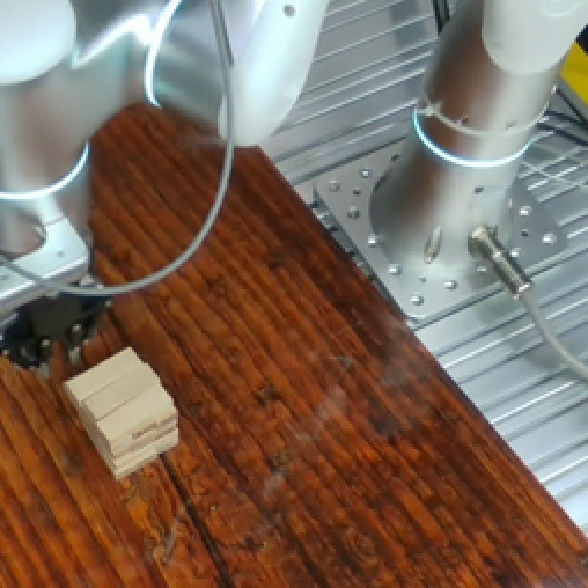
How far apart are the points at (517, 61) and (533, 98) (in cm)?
6.2
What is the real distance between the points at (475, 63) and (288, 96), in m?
0.33
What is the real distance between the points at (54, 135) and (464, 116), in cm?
48.8
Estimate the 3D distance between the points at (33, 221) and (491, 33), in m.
0.45
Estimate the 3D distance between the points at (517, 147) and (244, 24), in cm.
48.3
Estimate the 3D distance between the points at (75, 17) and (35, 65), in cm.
4.0
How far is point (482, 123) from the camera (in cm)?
102.9
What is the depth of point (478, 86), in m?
0.99
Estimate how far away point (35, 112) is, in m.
0.68
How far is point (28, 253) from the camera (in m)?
0.81
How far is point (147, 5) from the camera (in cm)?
69.3
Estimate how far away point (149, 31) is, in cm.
70.0
